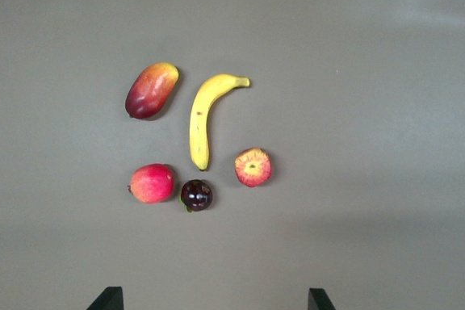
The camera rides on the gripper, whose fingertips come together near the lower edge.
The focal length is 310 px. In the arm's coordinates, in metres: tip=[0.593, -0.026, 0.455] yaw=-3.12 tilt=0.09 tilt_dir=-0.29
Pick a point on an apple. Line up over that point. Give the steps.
Apple: pixel (253, 167)
Going straight down, the gripper lands at: (249, 203)
Error right in the picture ≈ 0.012 m
Error up in the picture ≈ 0.070 m
Picture right, in the arm's axes = (cos(yaw), sin(yaw)) = (cos(-3.12), sin(-3.12)) = (-1.000, -0.022)
Picture up, in the arm's axes = (-sin(yaw), cos(yaw)) = (0.022, -1.000)
Move = error right × picture right + error up × picture up = 0.012 × (-1.000, -0.022) + 0.070 × (0.022, -1.000) = (-0.010, -0.070) m
Goal = tip + move = (0.593, -0.026) + (-0.010, -0.070) = (0.583, -0.096) m
Distance to move = √((-0.010)² + (-0.070)²) = 0.071 m
Already lined up (within 0.02 m)? 0.071 ≥ 0.02, so no
